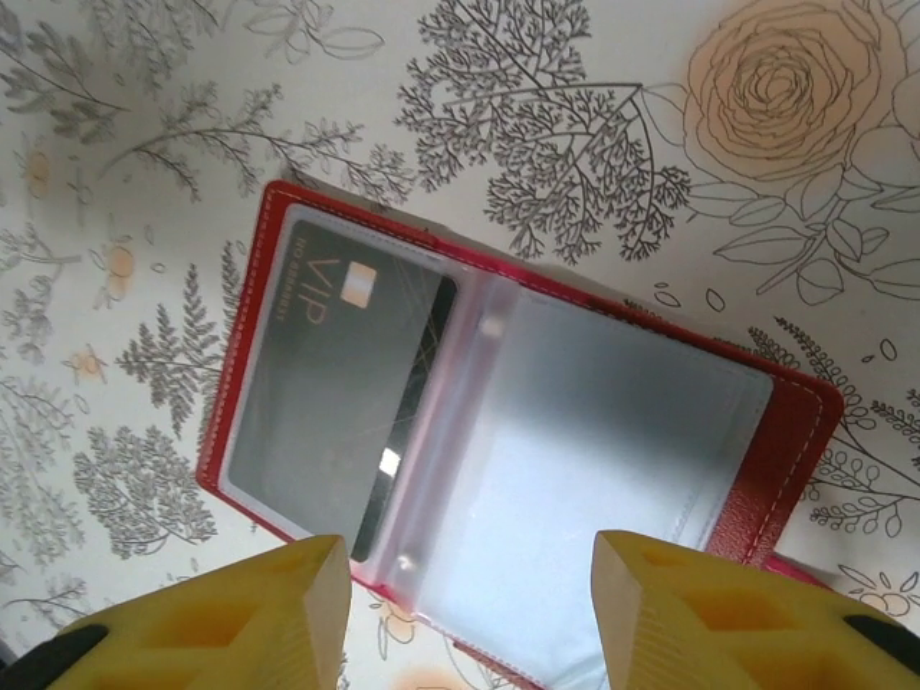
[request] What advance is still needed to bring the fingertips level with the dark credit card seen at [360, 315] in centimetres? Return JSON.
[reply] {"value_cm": 7.2}
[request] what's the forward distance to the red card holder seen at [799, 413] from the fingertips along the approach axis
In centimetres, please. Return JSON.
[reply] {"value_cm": 2.9}
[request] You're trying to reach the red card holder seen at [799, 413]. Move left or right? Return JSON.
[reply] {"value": "right"}
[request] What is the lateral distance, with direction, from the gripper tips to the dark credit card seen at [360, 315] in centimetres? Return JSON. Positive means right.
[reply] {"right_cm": -2.9}
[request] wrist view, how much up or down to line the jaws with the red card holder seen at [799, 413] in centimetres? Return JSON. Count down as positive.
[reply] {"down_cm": -1.0}
